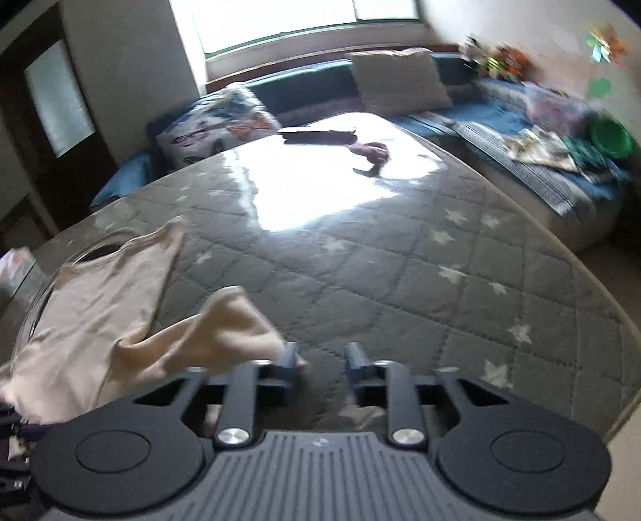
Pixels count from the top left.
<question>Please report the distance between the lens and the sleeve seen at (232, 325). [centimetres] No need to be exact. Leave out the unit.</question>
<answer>18</answer>
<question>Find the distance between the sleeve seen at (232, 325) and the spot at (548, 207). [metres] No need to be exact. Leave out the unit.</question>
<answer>1.17</answer>
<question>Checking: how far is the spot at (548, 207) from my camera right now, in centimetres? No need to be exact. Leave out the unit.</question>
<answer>85</answer>
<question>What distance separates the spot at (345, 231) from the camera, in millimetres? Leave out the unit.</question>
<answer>287</answer>
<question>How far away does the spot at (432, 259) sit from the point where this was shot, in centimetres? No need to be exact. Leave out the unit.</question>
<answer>24</answer>
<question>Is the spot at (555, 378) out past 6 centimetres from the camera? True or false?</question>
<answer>true</answer>
